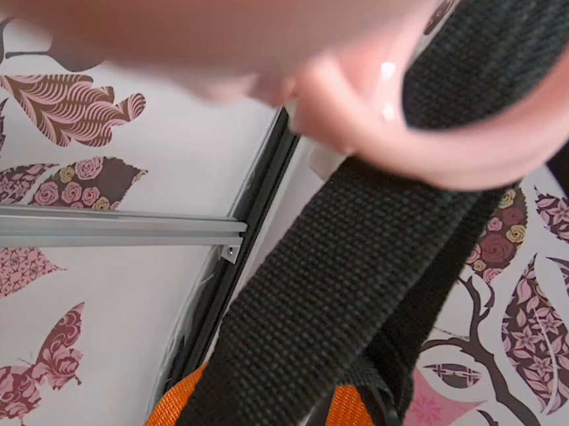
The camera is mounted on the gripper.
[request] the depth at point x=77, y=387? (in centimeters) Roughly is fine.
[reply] 57 centimeters, roughly.
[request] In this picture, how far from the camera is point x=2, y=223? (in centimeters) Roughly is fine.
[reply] Around 35 centimeters.
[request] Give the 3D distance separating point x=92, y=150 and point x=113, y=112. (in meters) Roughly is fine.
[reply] Best guess: 0.04 meters.
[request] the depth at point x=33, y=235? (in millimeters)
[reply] Close to 385 millimeters.
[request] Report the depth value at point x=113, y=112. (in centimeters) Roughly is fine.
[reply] Close to 44 centimeters.
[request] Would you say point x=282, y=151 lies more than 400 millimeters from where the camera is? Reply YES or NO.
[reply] YES.
